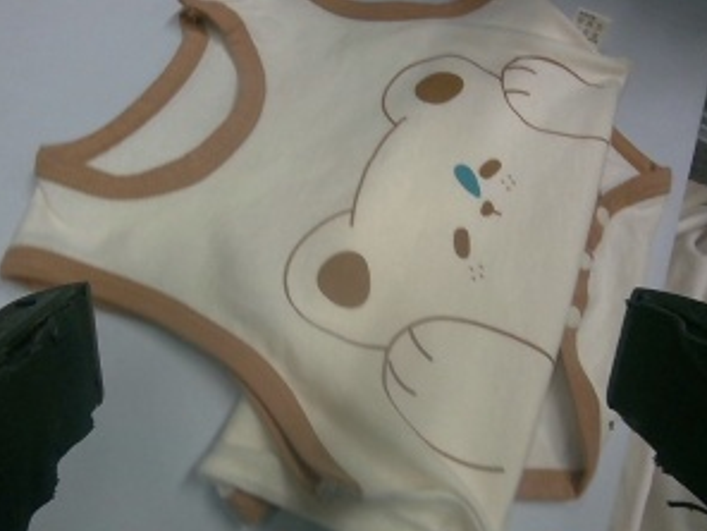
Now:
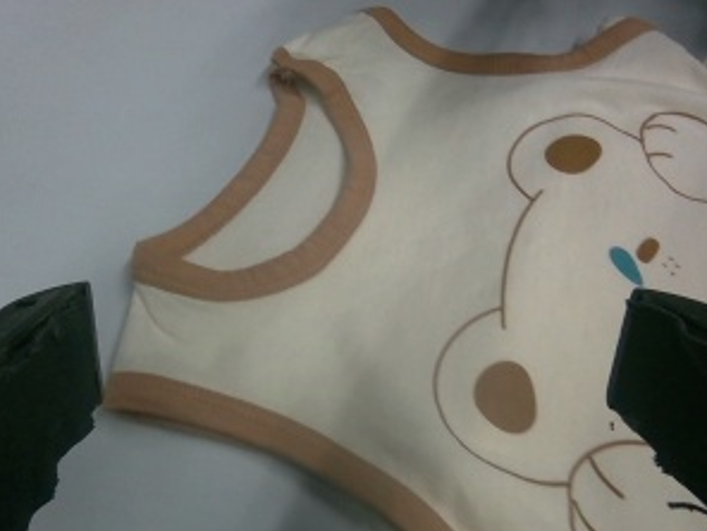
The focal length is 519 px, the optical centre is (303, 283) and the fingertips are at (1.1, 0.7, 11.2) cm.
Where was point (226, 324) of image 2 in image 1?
[115, 216]
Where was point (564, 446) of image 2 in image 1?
[389, 319]
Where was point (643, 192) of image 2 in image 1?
[495, 122]
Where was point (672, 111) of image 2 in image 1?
[535, 55]
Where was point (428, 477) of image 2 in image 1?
[268, 338]
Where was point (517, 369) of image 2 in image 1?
[357, 258]
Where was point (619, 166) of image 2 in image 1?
[478, 99]
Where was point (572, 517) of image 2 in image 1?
[384, 373]
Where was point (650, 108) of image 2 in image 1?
[515, 52]
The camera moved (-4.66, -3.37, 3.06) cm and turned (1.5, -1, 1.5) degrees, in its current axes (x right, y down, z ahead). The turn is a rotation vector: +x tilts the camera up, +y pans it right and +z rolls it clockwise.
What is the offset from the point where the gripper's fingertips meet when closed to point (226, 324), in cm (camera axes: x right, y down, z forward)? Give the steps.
In image 1: (115, 216)
Lens distortion: small
Without the rotation = (115, 216) rotated by (-1.5, 1, -1.5) degrees = (124, 235)
Shift in x = 124 − 226 = -102 px
Pixels from centre = 124 − 303 = -179 px
Depth = (focal length × move right − pixels from centre × move ahead) ÷ shift = (519 × (-4.66) − (-179) × 3.06) ÷ (-102) = (-2418.54 − (-547.74)) ÷ (-102) = -1870.8 ÷ (-102) = 18.3 cm
Right of the camera = (x − centre x) × depth ÷ focal length = (226 − 303) × 18.3 ÷ 519 = -2.7 cm
Down from the camera = (y − centre y) × depth ÷ focal length = (324 − 283) × 18.3 ÷ 519 = 1.4 cm
Offset = (right, down, depth) − fingertips = (-2.7, 1.4, 18.3) − (1.1, 0.7, 11.2) = (-3.8, 0.7, 7.1) cm
Between the fingers? no
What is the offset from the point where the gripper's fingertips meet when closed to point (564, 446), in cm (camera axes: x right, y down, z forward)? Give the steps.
In image 1: (389, 319)
Lens distortion: small
Without the rotation = (389, 319) rotated by (-1.5, 1, -1.5) degrees = (400, 330)
Shift in x = 400 − 564 = -164 px
Pixels from centre = 400 − 303 = 97 px
Depth = (focal length × move right − pixels from centre × move ahead) ÷ shift = (519 × (-4.66) − 97 × 3.06) ÷ (-164) = (-2418.54 − 296.82) ÷ (-164) = -2715.36 ÷ (-164) = 16.6 cm
Right of the camera = (x − centre x) × depth ÷ focal length = (564 − 303) × 16.6 ÷ 519 = 8.3 cm
Down from the camera = (y − centre y) × depth ÷ focal length = (446 − 283) × 16.6 ÷ 519 = 5.2 cm
Offset = (right, down, depth) − fingertips = (8.3, 5.2, 16.6) − (1.1, 0.7, 11.2) = (7.2, 4.5, 5.4) cm
Between the fingers? no
